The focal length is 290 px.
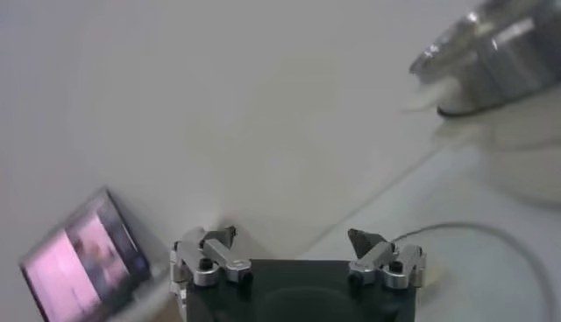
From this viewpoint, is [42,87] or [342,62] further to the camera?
[42,87]

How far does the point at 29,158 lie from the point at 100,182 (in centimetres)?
20.9

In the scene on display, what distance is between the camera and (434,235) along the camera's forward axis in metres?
0.425

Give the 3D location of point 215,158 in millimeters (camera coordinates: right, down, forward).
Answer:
(-163, -8, 705)

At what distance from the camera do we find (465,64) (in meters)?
0.281

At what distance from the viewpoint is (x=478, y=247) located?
13.96 inches

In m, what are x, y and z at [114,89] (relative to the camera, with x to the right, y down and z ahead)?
(-0.411, -0.178, 0.702)

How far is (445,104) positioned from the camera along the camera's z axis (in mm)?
338

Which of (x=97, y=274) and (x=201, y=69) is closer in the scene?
(x=201, y=69)

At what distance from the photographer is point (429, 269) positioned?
38.4 centimetres

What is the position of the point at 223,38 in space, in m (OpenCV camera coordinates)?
(-0.132, -0.281, 0.655)

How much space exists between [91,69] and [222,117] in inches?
13.59

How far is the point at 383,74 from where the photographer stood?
633 millimetres

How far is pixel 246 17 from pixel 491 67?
521 millimetres

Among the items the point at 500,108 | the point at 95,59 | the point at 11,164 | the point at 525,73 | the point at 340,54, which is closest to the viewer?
the point at 525,73

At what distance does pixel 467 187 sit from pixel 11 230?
44.21 inches

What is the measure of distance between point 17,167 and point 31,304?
0.402 m

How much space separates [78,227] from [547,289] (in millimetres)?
923

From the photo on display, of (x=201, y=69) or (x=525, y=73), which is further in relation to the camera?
(x=201, y=69)

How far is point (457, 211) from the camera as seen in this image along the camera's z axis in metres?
0.437

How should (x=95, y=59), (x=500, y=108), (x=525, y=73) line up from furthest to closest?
(x=95, y=59) > (x=500, y=108) > (x=525, y=73)

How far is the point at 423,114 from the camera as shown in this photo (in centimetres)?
63.7

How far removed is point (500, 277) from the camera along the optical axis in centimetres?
30.4
